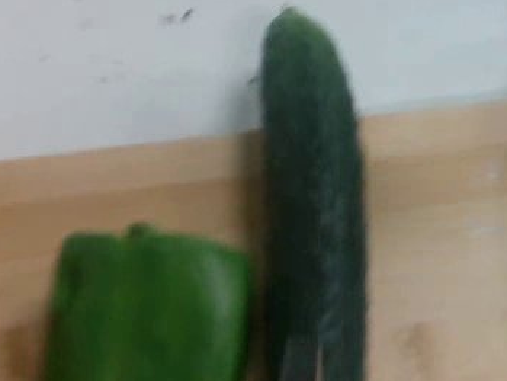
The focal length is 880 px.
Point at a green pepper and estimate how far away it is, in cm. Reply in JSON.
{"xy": [147, 349], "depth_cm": 27.3}
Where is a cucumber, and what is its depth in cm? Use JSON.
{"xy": [314, 188], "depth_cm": 30.3}
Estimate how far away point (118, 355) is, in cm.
27.2
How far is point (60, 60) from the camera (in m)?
0.38
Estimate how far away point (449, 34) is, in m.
0.39
